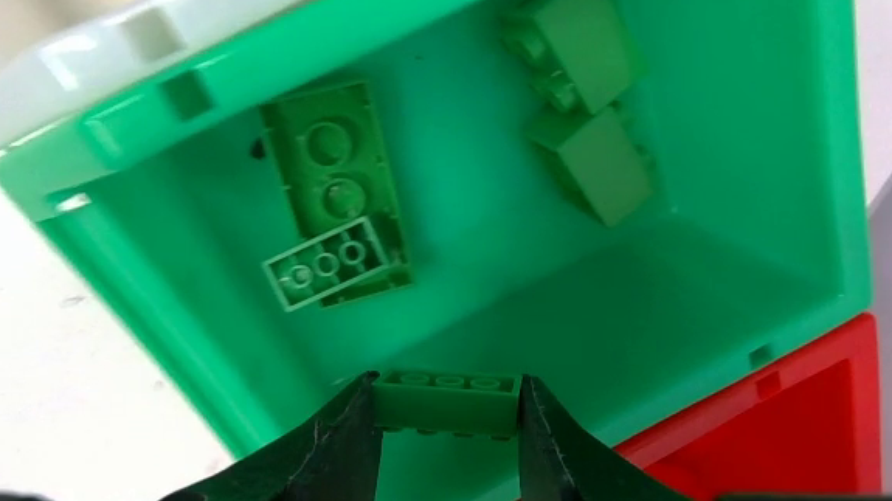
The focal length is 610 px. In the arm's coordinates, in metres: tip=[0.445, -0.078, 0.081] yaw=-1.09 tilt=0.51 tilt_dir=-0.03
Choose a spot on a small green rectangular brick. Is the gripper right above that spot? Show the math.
Small green rectangular brick: pixel (424, 400)
Going straight down, the gripper lands at: (448, 387)
Offset right in the picture ≈ -0.008 m
Offset up in the picture ≈ 0.005 m (measured parallel to the ground, though from here the point appears below the landing spot)
Picture right, in the arm's axes = (cos(yaw), sin(yaw)) = (cos(-1.09), sin(-1.09)) = (0.462, -0.887)
Picture up, in the arm's axes = (-sin(yaw), cos(yaw)) = (0.887, 0.462)
Move = offset right × picture right + offset up × picture up = -0.008 × (0.462, -0.887) + 0.005 × (0.887, 0.462) = (0.001, 0.009) m
Target = tip + move = (0.445, -0.078) + (0.001, 0.009) = (0.446, -0.069) m
Distance to move = √(0.001² + 0.009²) = 0.009 m
Lined up (within 0.02 m)? 0.009 < 0.02, so yes
